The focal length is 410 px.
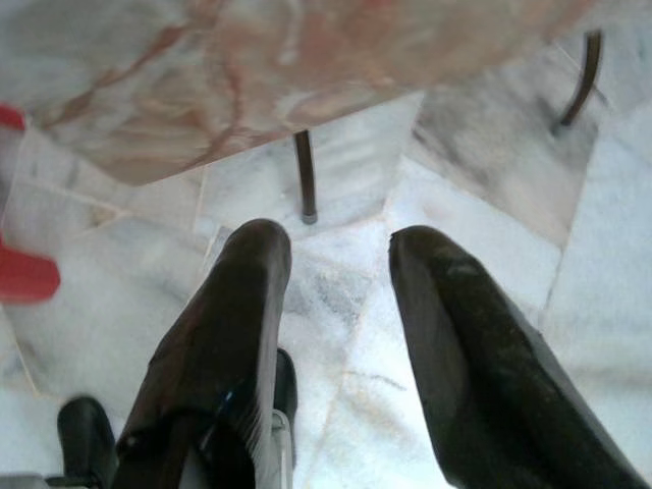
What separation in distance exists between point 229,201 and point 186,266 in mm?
129

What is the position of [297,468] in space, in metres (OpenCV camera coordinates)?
(-0.042, 0.354, 0.638)

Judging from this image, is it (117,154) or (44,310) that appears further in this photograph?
(44,310)

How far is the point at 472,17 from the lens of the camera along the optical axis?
361 millimetres

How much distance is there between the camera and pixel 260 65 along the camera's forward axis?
1.046 feet

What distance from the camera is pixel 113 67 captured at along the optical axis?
0.266m

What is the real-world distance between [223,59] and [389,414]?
56.6 centimetres

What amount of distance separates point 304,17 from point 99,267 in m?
0.569

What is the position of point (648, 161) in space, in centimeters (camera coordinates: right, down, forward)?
(57.4, -13.9, 72.9)

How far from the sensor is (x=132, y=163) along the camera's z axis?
0.392 m

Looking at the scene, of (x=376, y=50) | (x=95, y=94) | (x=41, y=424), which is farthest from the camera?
(x=41, y=424)

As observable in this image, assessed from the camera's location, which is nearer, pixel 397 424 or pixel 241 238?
pixel 241 238

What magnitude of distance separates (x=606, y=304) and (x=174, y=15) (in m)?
0.758

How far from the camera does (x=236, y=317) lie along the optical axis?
2.49 inches

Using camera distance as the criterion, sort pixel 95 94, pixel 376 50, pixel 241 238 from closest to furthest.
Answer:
pixel 241 238 → pixel 95 94 → pixel 376 50

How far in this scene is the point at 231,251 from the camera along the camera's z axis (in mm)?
81

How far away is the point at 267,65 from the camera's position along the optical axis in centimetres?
32.2

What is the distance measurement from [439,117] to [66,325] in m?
0.716

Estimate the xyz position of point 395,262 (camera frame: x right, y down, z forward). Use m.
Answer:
(0.017, 0.005, 0.098)

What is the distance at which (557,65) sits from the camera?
0.748 metres

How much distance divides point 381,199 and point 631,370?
19.62 inches

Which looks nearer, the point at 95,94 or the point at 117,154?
the point at 95,94

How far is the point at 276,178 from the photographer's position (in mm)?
707
